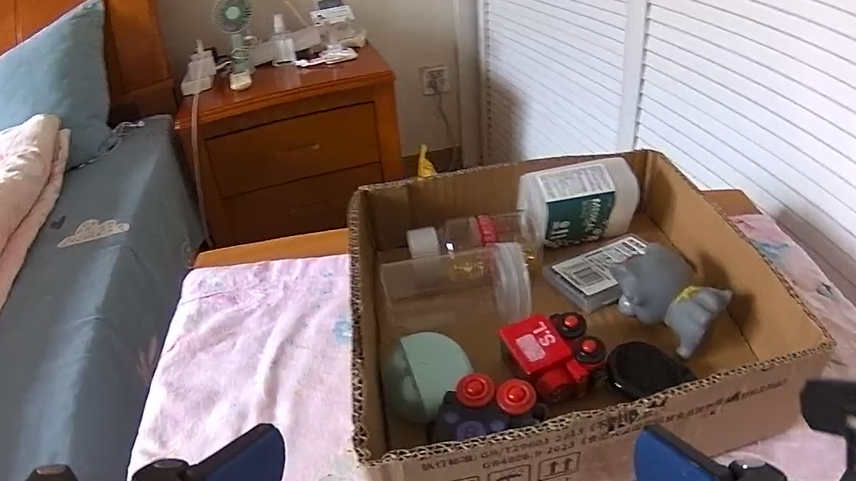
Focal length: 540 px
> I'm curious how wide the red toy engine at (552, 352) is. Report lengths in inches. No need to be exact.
2 in
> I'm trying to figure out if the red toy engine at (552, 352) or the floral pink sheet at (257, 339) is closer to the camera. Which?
the red toy engine
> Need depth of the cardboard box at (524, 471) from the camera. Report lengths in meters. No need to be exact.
0.24 m
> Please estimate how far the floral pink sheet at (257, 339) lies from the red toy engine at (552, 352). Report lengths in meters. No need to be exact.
0.22 m
